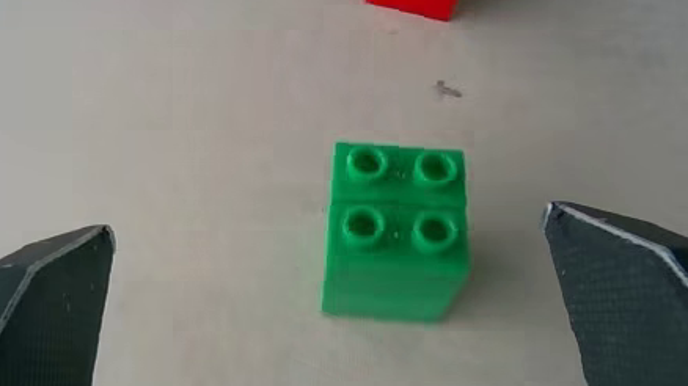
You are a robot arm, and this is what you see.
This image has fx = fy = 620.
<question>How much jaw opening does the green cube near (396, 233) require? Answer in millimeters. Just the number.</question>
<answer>31</answer>
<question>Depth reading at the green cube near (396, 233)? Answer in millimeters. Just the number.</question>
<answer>139</answer>
